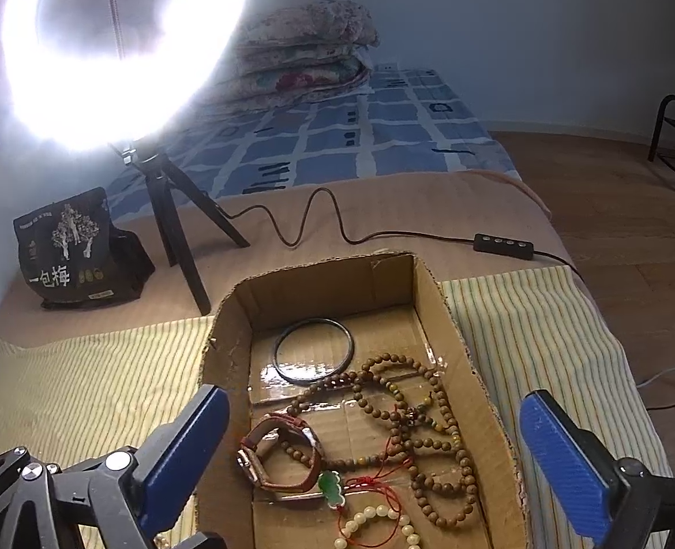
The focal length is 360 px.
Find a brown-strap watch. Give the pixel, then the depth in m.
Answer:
(281, 455), 0.238 m

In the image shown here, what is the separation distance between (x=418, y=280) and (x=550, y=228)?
0.242 meters

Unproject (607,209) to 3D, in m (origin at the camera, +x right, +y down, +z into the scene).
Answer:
(0.903, -0.231, 0.932)

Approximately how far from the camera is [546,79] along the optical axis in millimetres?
1259

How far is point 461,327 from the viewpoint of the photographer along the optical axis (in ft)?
0.971

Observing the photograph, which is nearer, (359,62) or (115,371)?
(115,371)

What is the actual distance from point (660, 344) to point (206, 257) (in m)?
0.921

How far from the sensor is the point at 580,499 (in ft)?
0.195

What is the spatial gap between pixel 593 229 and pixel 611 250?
10.2 cm

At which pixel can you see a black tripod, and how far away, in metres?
(173,225), 0.349 metres

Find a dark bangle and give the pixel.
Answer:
(313, 350)

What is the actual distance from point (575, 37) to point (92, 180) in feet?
6.420

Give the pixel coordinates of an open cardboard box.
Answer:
(488,398)

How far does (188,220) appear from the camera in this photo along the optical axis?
543 mm

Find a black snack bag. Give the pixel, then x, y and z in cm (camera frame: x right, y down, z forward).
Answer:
(73, 253), at (-35.9, -3.1, 38.2)

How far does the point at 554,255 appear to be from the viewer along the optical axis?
35.4cm

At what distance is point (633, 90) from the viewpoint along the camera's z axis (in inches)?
45.11

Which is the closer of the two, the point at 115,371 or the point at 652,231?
the point at 115,371

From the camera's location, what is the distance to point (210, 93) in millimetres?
980

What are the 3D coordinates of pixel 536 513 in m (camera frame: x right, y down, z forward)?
(0.129, 0.161, 0.170)

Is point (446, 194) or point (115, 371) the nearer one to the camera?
point (115, 371)

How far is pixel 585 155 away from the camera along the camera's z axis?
123.7 cm
